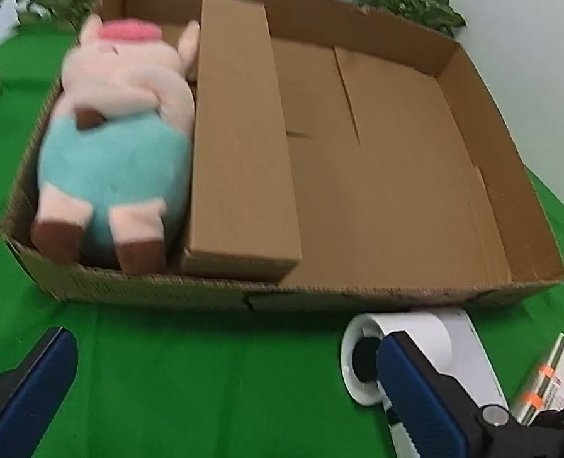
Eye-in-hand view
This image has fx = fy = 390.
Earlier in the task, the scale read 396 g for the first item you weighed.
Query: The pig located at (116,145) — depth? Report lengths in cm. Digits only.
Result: 18
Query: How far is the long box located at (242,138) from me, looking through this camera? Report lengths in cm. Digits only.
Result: 22
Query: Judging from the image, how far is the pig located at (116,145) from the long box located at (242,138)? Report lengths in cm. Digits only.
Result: 7
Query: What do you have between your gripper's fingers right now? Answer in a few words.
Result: Nothing, they're open
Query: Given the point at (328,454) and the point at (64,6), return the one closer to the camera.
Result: point at (328,454)
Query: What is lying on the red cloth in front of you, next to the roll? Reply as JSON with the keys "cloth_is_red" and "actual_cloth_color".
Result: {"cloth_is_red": false, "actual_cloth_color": "green"}
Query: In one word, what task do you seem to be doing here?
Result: Packing
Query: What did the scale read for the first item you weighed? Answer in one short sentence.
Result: The scale read 396 g.
